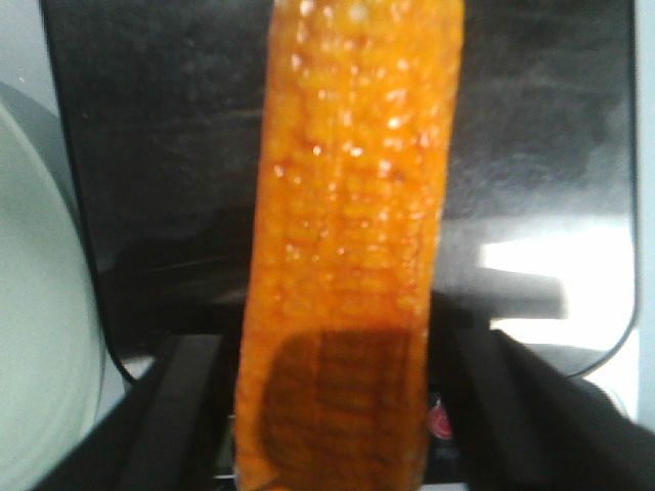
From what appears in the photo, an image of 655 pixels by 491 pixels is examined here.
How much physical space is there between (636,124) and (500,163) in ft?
0.104

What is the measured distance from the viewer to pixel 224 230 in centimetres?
12.7

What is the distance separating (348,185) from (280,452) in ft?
0.161

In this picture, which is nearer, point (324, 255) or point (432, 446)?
point (324, 255)

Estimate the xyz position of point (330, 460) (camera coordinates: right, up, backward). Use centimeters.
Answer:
(0.1, -4.0, -8.9)

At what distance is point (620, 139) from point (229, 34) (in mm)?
94

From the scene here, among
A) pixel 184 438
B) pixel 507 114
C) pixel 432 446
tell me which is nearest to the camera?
pixel 184 438

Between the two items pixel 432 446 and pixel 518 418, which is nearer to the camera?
pixel 518 418

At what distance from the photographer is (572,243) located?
0.122 metres

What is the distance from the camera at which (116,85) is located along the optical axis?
12.2cm

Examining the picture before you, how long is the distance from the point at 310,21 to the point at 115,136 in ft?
0.216

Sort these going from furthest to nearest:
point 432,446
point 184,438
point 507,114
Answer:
1. point 432,446
2. point 507,114
3. point 184,438

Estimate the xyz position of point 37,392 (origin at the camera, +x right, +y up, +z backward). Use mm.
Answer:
(-97, -54, -173)

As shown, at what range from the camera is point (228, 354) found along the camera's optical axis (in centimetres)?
10.5

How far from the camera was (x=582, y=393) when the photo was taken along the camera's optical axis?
0.254 feet

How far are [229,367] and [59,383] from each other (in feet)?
0.326

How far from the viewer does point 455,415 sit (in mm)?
96

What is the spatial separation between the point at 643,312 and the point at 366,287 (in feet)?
0.388

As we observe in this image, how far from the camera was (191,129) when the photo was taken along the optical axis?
0.403ft

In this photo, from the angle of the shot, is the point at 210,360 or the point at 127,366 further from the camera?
the point at 127,366

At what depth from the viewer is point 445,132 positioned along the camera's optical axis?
88 mm

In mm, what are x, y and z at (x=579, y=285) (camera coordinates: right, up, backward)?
(62, -13, -124)

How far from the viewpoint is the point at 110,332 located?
0.134 meters
